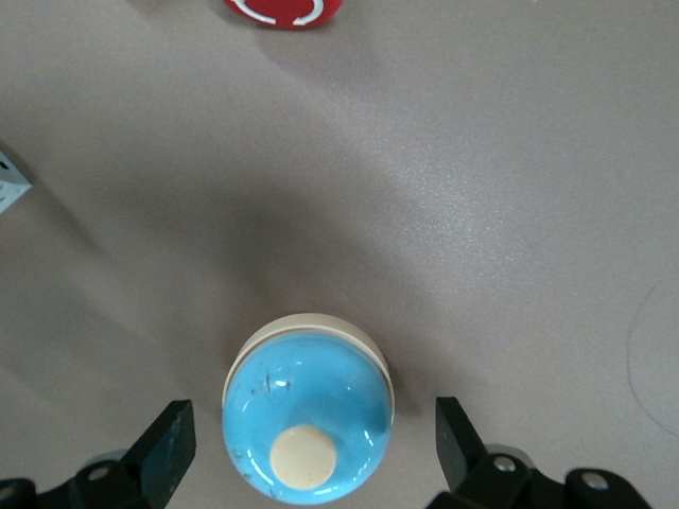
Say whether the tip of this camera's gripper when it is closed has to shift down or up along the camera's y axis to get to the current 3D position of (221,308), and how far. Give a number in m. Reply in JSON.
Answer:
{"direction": "up", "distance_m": 0.040}

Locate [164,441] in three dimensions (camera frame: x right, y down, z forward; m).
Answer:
(-0.055, 0.057, 0.126)

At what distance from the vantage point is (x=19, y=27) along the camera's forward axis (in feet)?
0.456

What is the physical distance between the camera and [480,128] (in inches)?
5.79

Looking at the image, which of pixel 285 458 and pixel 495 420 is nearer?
pixel 285 458

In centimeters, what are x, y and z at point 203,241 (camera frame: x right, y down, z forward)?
(-5.1, -0.6, 15.2)

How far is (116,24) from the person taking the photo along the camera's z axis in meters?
0.140

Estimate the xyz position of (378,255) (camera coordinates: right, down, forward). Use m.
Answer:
(0.014, 0.000, 0.154)

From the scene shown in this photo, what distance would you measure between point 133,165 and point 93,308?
0.056 m

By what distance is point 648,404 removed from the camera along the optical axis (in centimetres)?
16.5

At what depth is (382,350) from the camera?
0.160 metres

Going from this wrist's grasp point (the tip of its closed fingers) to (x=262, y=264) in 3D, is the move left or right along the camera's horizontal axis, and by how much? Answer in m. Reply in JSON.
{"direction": "left", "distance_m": 0.019}

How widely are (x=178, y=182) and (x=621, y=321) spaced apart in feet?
0.579

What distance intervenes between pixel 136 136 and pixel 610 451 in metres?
0.223

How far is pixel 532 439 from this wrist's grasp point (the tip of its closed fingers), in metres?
0.090

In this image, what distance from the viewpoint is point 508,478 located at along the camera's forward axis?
9.9 centimetres

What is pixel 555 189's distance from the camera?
15.1cm

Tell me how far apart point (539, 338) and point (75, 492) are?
156mm

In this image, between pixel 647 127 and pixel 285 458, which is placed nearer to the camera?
pixel 285 458

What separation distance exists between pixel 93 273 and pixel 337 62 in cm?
11.8

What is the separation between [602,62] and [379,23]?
8.0 centimetres

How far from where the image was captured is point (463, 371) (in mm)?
161

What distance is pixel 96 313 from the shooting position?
0.155 metres

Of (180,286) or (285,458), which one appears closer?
(285,458)

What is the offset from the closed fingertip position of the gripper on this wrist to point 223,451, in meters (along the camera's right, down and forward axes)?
(-0.037, 0.020, 0.002)
